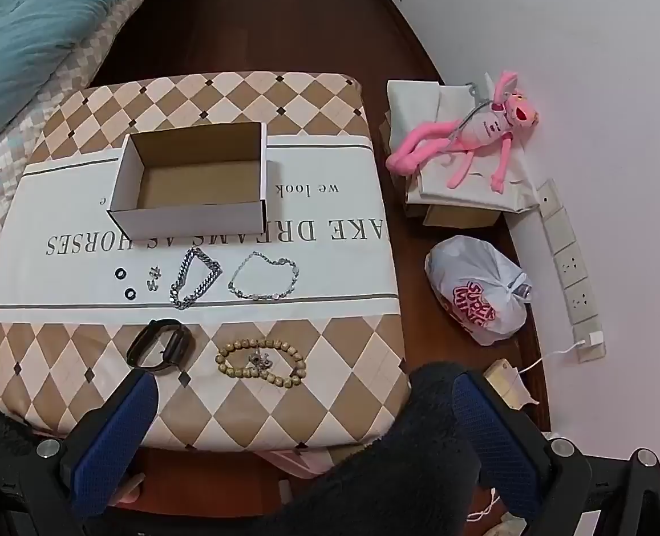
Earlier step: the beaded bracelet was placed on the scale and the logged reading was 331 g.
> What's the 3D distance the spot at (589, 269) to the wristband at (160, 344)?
0.825 m.
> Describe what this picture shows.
A gripper's view of a table with a diamond-patterned cloth holding an open box, bracelets and small jewelry, with a plush toy and a tied plastic bag off to the right.
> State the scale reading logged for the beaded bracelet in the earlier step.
331 g
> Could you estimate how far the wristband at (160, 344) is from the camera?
0.349 m.
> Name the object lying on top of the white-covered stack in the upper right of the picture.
A pink plush toy
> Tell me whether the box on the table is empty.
Yes, it is empty.
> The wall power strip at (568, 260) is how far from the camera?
0.699 m.
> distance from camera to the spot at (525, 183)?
0.802 m.
